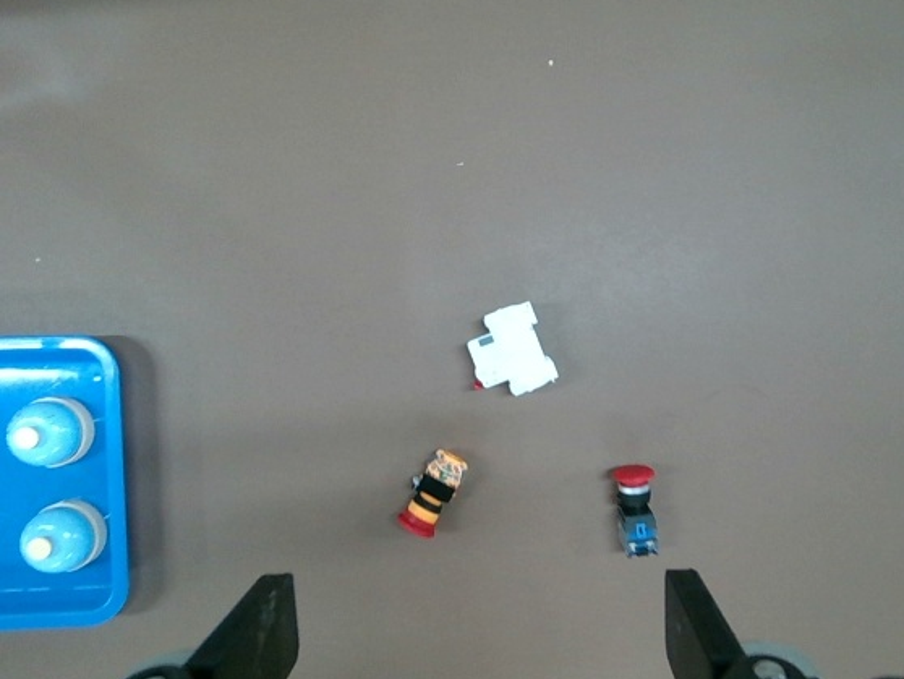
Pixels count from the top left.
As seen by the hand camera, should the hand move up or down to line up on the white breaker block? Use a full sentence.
Seen from the hand camera, aiming at the white breaker block calls for a shift up.
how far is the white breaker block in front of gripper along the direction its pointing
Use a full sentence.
The white breaker block lies ahead of the gripper tips, along the gripper axis, by 402 millimetres.
